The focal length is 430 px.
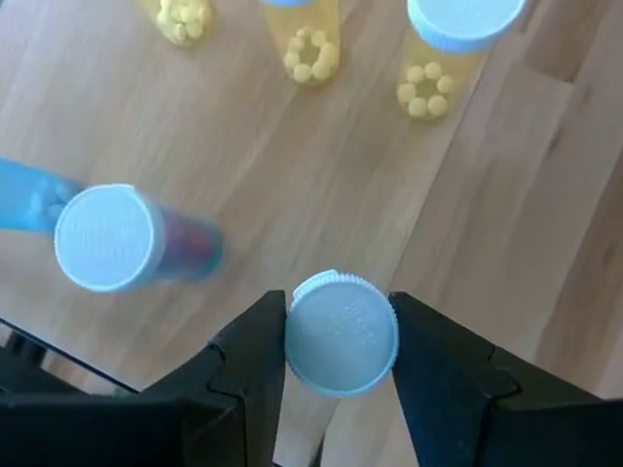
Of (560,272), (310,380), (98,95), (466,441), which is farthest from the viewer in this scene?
(560,272)

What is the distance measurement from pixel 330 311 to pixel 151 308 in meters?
0.095

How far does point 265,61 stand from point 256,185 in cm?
4.8

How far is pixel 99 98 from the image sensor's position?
170 mm

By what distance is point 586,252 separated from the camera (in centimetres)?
28.4

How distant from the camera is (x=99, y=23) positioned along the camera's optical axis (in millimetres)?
172

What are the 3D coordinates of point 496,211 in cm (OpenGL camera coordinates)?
(12.6, 1.5, -29.2)

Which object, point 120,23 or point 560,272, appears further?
point 560,272

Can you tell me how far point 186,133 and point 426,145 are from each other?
9.1 centimetres

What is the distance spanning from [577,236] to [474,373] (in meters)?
0.267

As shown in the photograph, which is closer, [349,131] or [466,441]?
[466,441]

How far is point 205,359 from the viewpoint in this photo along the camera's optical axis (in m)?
0.068

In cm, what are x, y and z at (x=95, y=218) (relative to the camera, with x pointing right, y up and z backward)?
(-5.2, 0.4, -10.2)

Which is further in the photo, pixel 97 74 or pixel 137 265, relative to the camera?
pixel 97 74

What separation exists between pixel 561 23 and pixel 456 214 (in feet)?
0.496

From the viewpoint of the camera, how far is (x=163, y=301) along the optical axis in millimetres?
162

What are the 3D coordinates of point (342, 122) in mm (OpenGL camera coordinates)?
(11, 41, -160)

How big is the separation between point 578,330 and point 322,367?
0.259m

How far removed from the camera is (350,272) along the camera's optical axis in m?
0.155

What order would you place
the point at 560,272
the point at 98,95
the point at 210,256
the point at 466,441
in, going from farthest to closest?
the point at 560,272
the point at 98,95
the point at 210,256
the point at 466,441

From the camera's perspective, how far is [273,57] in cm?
16.3

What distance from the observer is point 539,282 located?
28.6 centimetres

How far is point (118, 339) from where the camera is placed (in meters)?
0.162
